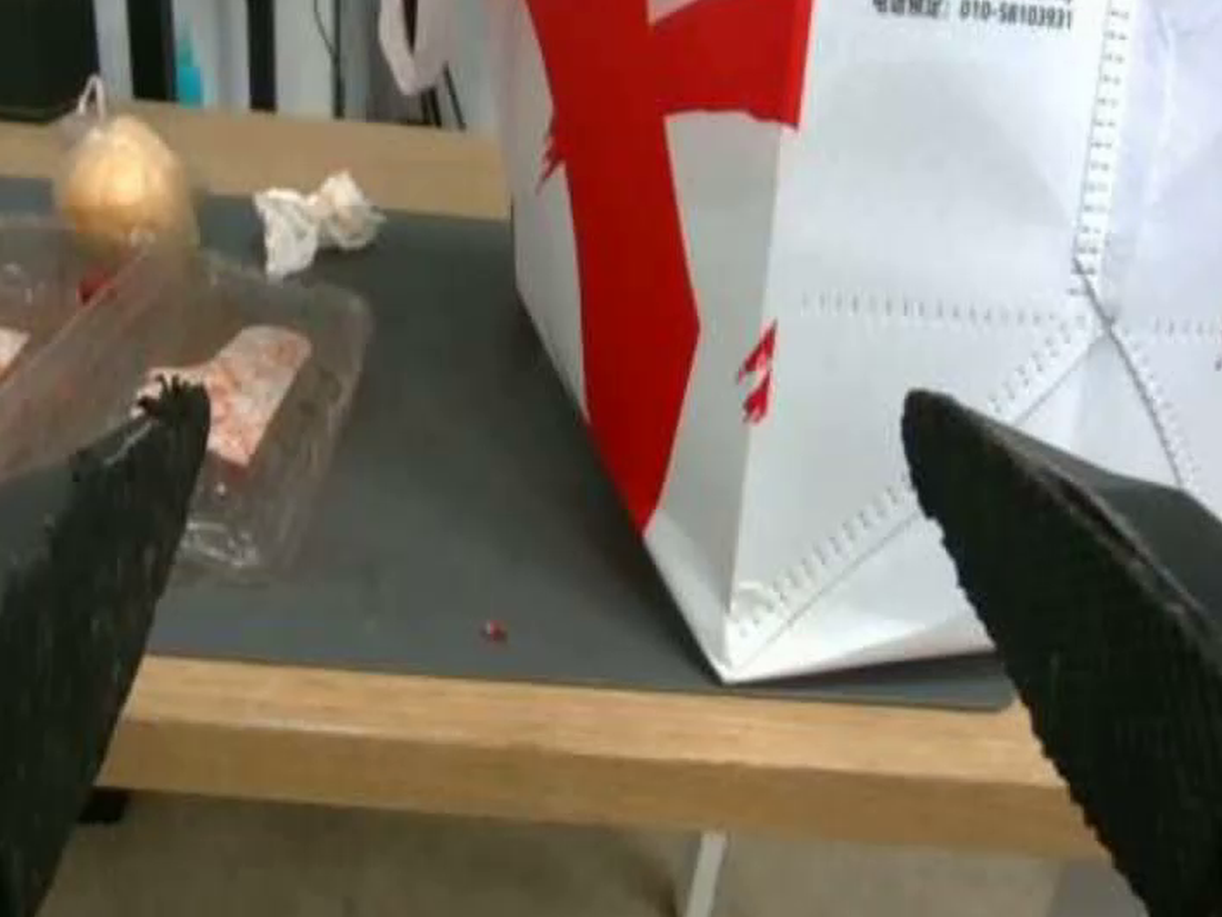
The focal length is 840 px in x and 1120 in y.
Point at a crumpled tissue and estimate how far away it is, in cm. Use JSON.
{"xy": [313, 218], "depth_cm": 53.1}
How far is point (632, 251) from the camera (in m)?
0.282
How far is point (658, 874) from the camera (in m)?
1.191
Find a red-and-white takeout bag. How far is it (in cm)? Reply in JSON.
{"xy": [907, 187], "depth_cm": 23.0}
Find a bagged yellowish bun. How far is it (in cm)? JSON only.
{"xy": [121, 187], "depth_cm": 48.9}
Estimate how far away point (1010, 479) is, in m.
0.100
